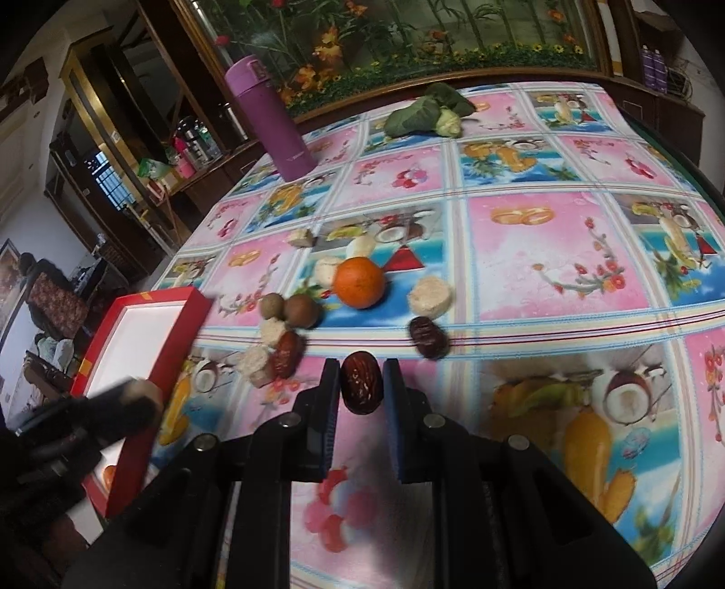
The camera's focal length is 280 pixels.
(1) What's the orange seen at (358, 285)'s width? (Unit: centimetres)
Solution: 3.2
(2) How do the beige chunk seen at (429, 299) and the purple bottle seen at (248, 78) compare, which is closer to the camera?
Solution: beige chunk
